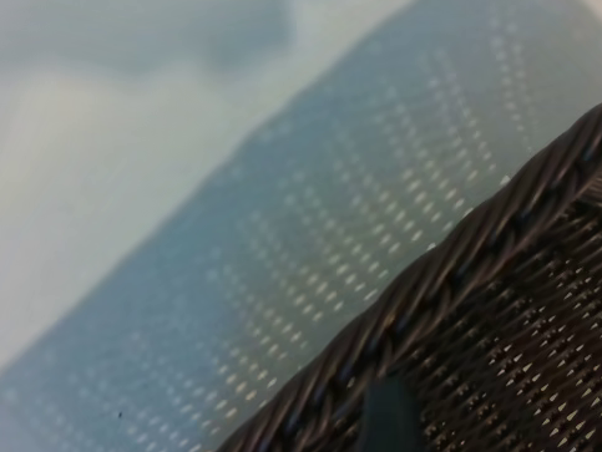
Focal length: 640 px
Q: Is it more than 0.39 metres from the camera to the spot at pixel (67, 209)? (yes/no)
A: No
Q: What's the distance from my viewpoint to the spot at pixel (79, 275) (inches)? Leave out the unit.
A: 9.5
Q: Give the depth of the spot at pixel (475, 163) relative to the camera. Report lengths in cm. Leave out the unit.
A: 25.3
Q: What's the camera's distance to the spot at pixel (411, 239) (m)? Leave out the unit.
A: 0.253
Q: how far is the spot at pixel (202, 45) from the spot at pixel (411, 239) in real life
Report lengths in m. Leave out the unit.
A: 0.109
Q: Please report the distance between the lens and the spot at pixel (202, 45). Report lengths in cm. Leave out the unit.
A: 23.7
